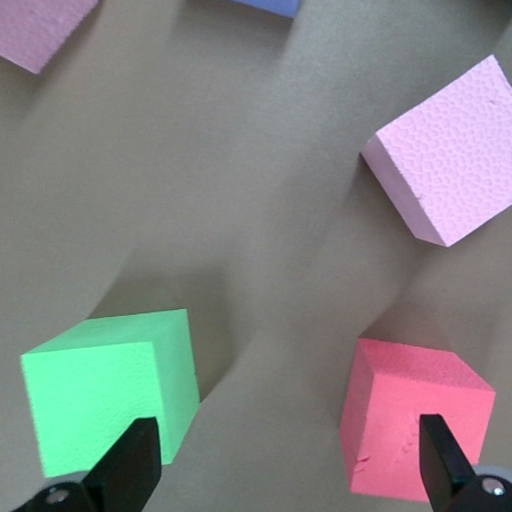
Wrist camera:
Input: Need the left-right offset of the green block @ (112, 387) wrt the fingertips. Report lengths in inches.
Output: left by 3.3 in
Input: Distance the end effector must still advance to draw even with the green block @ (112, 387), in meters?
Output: about 0.036 m
